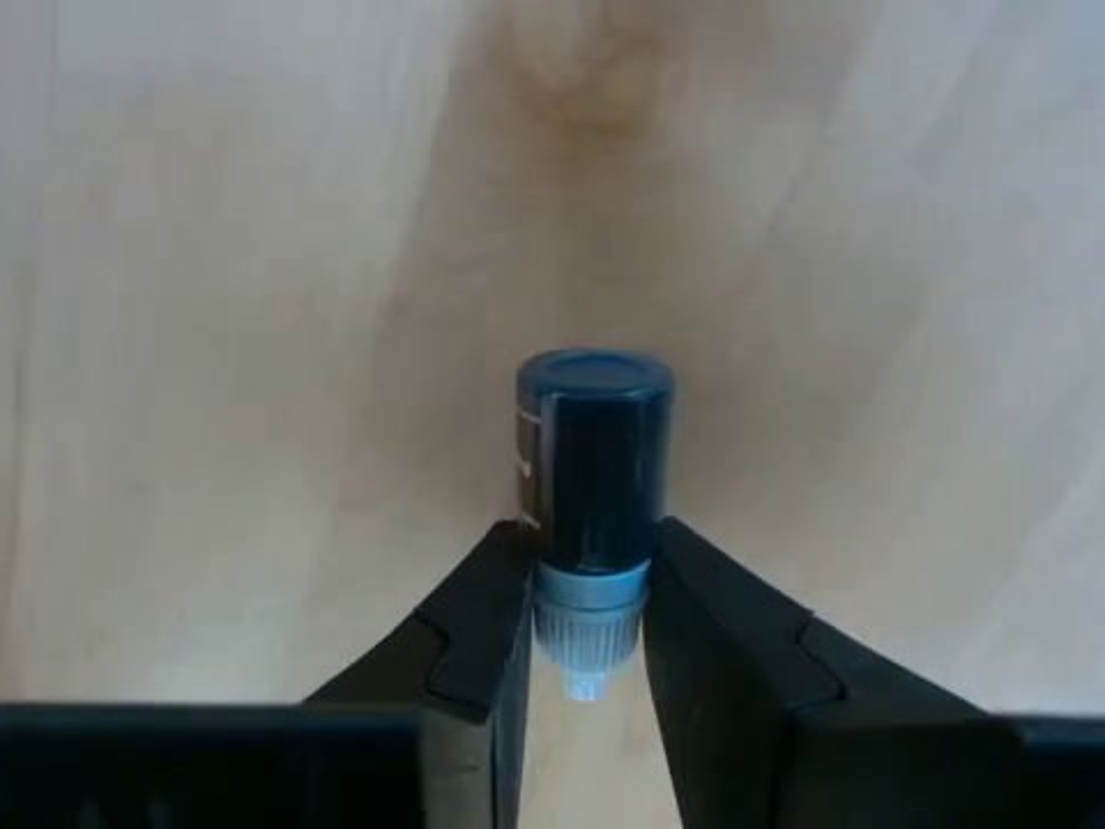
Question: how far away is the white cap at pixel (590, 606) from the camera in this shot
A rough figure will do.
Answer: approximately 0.09 m

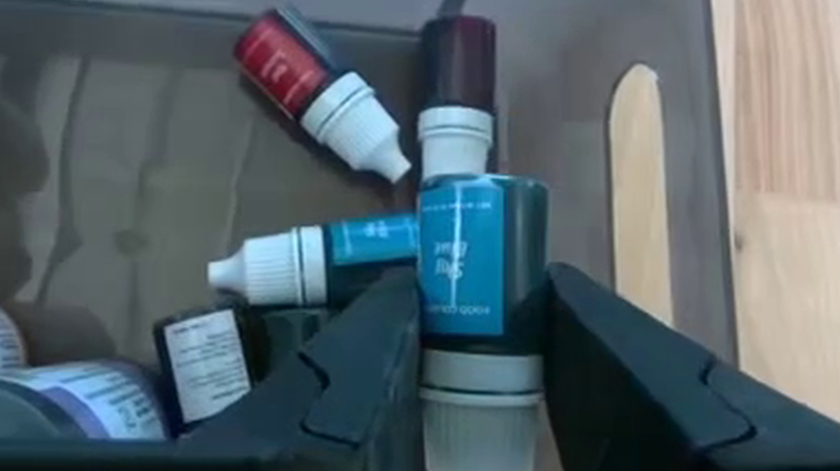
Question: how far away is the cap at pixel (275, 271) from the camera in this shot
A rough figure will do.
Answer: approximately 0.16 m

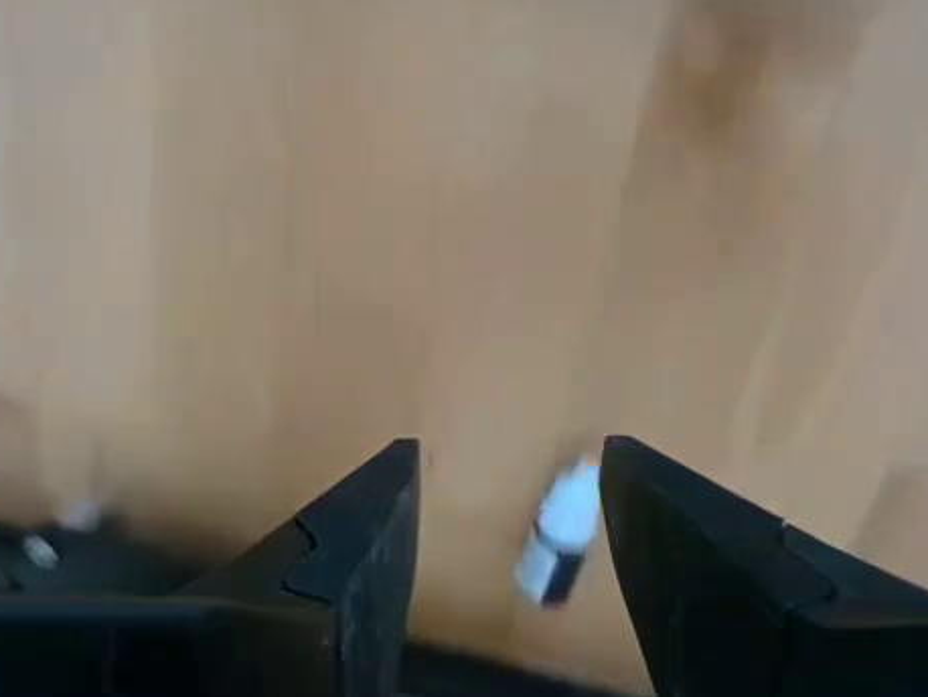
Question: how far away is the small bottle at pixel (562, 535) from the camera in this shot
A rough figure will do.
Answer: approximately 0.22 m

